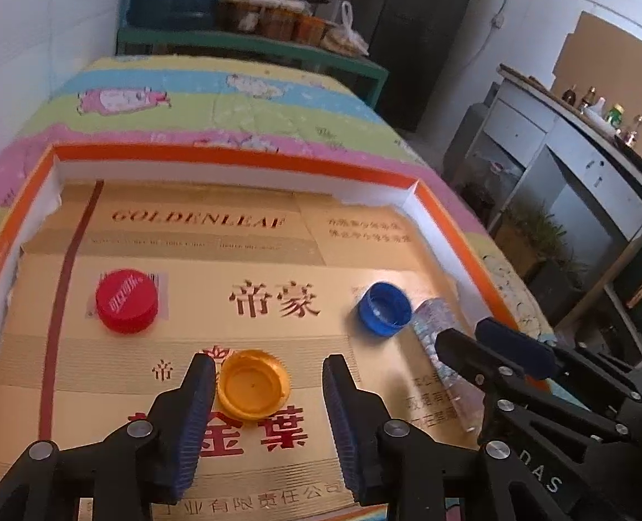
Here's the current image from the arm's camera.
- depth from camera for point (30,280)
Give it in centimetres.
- About 12.7 cm from the camera.
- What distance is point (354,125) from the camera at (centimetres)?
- Depth: 45.3 cm.
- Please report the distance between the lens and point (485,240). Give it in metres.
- Approximately 0.341 m.
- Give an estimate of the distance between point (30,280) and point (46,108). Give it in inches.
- It's about 12.0 in.
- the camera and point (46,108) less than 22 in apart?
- yes
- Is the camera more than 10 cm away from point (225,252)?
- yes
